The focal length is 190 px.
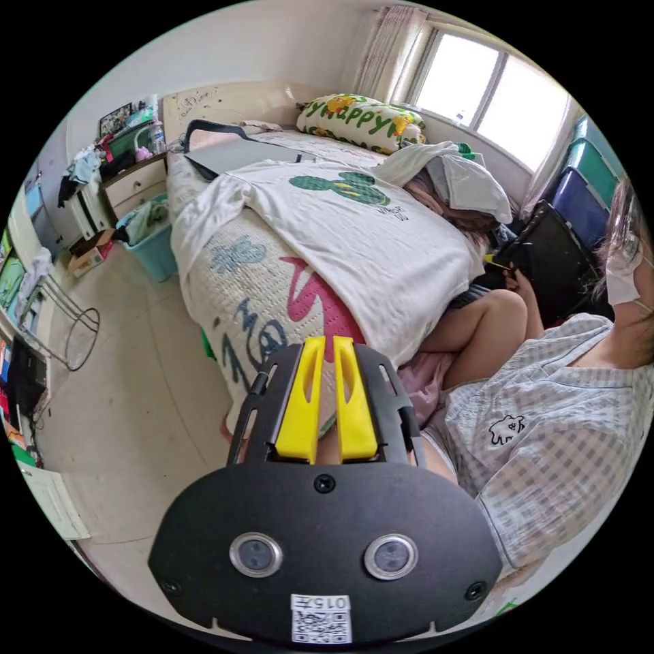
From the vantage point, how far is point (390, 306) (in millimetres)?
227

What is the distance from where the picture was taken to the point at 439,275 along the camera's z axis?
290 millimetres

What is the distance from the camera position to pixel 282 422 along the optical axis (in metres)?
0.070

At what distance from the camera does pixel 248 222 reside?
0.278 metres

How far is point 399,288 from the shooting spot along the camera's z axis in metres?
0.243

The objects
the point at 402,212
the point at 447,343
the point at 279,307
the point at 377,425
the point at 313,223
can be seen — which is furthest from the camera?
the point at 447,343

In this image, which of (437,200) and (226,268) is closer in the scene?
(226,268)

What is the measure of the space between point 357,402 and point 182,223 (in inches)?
17.60

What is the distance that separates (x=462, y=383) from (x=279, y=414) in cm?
51.0

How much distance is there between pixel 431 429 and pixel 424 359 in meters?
0.210

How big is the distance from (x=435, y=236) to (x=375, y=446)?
0.449 meters

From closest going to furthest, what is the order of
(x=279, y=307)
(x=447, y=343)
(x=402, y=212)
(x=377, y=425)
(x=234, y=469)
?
(x=234, y=469) → (x=377, y=425) → (x=279, y=307) → (x=402, y=212) → (x=447, y=343)

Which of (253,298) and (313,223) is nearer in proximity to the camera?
(253,298)

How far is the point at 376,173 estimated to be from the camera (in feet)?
1.764

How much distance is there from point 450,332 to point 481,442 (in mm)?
327

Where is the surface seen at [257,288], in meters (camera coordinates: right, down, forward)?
(-0.086, -0.055, 0.212)

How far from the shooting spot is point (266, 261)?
232 millimetres

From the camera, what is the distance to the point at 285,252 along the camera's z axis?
0.246 metres

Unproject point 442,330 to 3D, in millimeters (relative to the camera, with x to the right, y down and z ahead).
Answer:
(335, -17, 518)

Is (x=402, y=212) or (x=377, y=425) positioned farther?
(x=402, y=212)

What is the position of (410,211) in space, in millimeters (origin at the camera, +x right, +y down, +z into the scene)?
(198, -307, 393)

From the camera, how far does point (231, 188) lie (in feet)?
1.024

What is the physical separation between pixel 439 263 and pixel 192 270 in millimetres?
415
